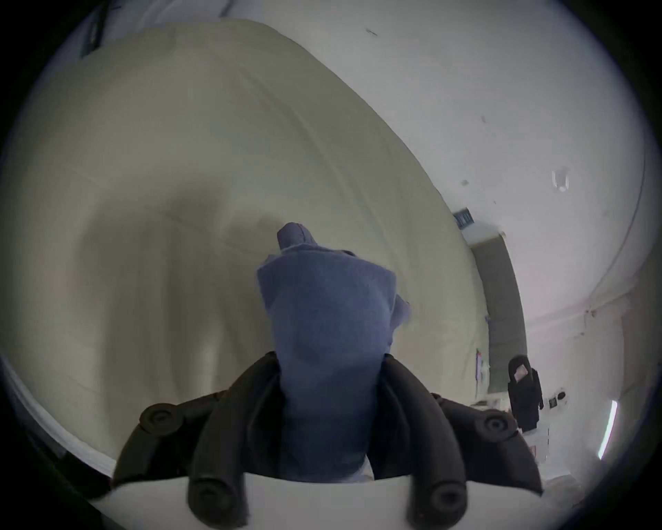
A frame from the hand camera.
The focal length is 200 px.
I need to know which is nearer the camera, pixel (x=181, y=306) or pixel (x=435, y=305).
Pixel (x=181, y=306).

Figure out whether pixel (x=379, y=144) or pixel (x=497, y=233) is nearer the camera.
Pixel (x=379, y=144).

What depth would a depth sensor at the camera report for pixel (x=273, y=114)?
~22.6 cm.

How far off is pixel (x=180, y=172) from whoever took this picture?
~12.8 cm.

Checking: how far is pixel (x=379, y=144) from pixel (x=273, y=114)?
~38.7 cm.

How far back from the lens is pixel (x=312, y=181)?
~24.0 cm.

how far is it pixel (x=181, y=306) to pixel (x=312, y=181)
~20.7 cm.

